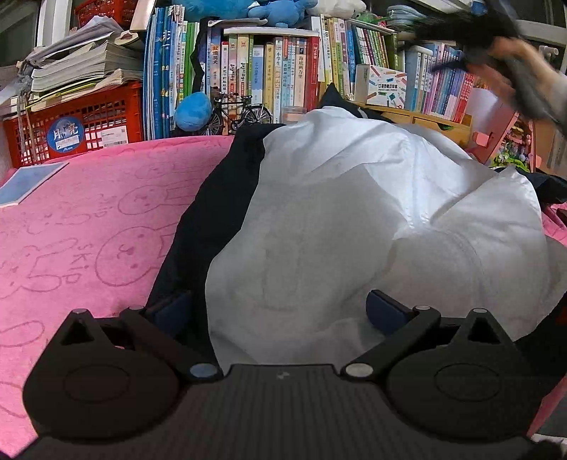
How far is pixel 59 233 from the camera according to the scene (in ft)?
0.649

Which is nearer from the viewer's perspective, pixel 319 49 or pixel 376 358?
pixel 376 358

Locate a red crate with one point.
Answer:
(82, 120)

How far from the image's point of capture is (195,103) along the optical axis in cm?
42.6

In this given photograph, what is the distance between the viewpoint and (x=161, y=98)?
422 mm

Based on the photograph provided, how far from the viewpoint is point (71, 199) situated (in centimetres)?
25.9

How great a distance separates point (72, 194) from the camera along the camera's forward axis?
0.271m

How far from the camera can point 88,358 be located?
0.051 meters

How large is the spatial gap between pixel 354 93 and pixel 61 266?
2.110 feet

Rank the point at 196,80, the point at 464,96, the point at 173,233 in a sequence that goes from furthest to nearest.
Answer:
the point at 464,96
the point at 196,80
the point at 173,233

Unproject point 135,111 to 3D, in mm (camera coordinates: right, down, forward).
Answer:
(-274, -218, 403)

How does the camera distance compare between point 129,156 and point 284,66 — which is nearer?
point 129,156

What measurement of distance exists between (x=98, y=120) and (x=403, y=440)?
0.575 metres

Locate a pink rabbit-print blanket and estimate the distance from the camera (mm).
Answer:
(82, 226), 211 mm

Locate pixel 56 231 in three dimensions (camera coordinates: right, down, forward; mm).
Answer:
(-236, 3, 201)

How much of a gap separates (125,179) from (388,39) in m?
0.668

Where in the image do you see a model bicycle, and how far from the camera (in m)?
[241, 113], 0.510 m

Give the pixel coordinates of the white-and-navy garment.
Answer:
(337, 219)

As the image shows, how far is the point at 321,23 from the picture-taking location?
1.532 ft

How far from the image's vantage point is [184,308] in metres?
0.114

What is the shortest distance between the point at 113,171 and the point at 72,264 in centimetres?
21.7
